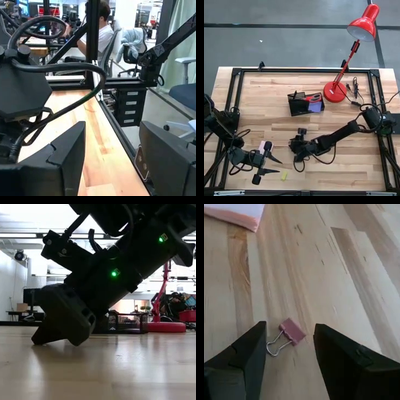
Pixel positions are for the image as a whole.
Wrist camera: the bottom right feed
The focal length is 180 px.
Is the small pink binder clip at [286, 335] less than 0.7cm away from the gripper tips or not?
A) Yes
B) No
B)
